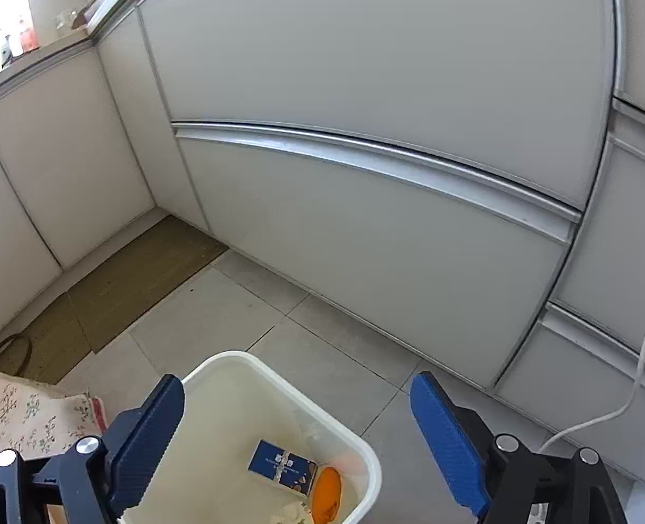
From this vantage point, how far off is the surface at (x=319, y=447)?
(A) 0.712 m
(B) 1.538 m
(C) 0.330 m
(C) 0.330 m
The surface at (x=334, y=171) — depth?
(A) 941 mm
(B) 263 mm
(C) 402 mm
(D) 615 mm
(C) 402 mm
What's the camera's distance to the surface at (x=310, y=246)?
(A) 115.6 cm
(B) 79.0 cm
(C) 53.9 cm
(C) 53.9 cm
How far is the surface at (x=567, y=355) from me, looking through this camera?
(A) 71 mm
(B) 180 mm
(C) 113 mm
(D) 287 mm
(D) 287 mm
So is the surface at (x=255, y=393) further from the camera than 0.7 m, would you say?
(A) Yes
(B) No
(B) No
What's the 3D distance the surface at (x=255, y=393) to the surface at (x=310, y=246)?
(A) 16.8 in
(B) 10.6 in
(B) 10.6 in
